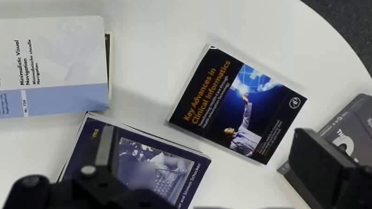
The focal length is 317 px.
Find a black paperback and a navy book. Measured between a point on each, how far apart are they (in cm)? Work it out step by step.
Black paperback: at (238, 107), depth ~ 58.4 cm
Navy book: at (157, 164), depth ~ 53.2 cm
Difference across the image ~ 17.9 cm
Depth difference = 58.4 - 53.2 = 5.2 cm
Straight-line distance = sqrt(difference across the image**2 + depth difference**2) = sqrt(17.9**2 + 5.2**2) = 18.6 cm
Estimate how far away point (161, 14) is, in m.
0.524
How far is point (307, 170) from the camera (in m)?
0.146
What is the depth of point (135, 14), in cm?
51.7
